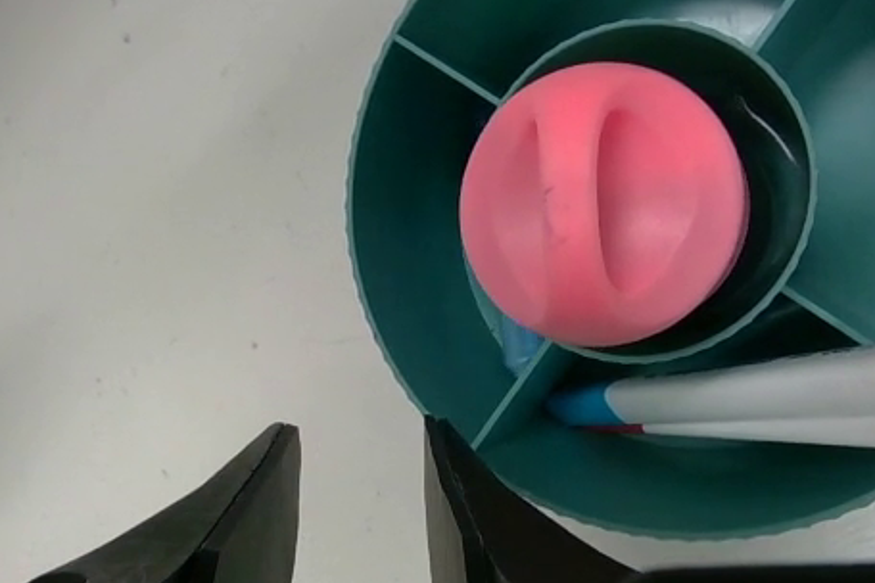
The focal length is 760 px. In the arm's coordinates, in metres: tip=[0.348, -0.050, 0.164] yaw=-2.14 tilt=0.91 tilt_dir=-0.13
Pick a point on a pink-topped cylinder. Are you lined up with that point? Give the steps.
Pink-topped cylinder: pixel (605, 204)
Going straight down, the gripper lands at: (514, 383)
Error right in the image ≈ 0.052 m
Error up in the image ≈ 0.040 m
Image right, in the arm's axes = (cos(yaw), sin(yaw)) = (cos(-2.14), sin(-2.14)) = (-0.539, -0.842)
Image up, in the arm's axes = (-sin(yaw), cos(yaw)) = (0.842, -0.539)
Move = error right × image right + error up × image up = 0.052 × (-0.539, -0.842) + 0.040 × (0.842, -0.539) = (0.006, -0.065) m
Goal = tip + move = (0.348, -0.050) + (0.006, -0.065) = (0.354, -0.115) m
Distance to move = √(0.006² + (-0.065)²) = 0.065 m
Lined up (within 0.02 m)? 0.065 ≥ 0.02, so no
